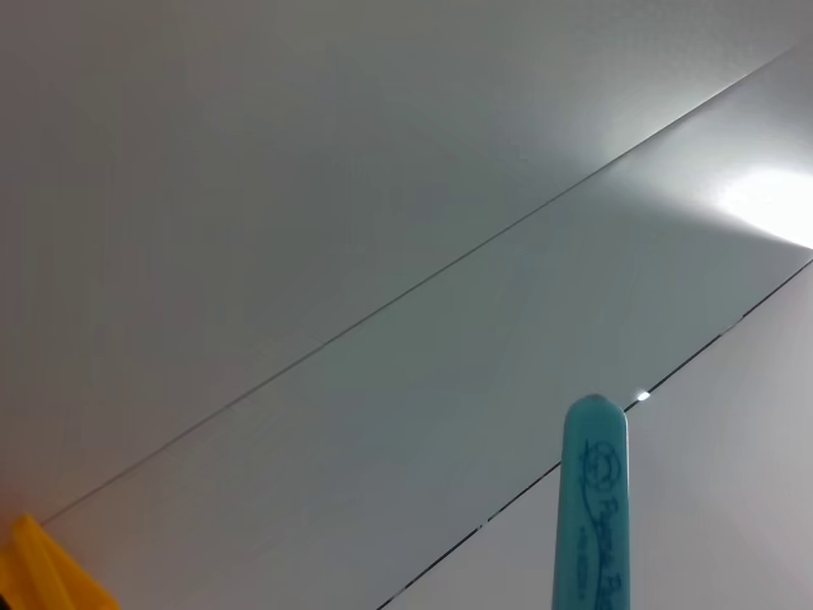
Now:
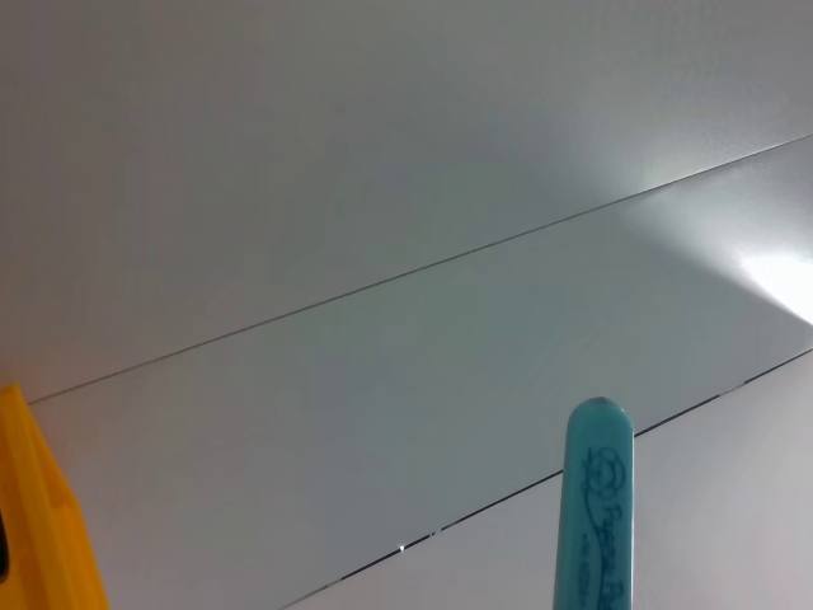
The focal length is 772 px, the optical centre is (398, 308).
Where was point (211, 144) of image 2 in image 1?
[155, 224]
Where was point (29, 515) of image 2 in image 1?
out of view
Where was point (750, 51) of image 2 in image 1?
out of view
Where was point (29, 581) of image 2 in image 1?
out of view
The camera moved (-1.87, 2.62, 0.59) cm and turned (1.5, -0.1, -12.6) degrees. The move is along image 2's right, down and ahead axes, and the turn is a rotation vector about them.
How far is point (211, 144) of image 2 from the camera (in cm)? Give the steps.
Same point in image 1: (155, 224)
Lens distortion: small
Corrected for the turn = (155, 224) rotated by (-1.5, 0.1, 12.6) degrees = (179, 194)
Parallax in y = 194 - 144 = 50 px
Pixels from centre = 194 - 308 = -114 px
Depth = (focal length · move down - pixels from centre · move ahead) / parallax = (772 · 2.62 - (-114) · 0.59) / 50 = (2022.64 - (-67.26)) / 50 = 2089.9 / 50 = 41.8 cm
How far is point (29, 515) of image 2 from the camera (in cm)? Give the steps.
Same point in image 1: out of view, so can't triangulate
Depth ≈ 38.2 cm
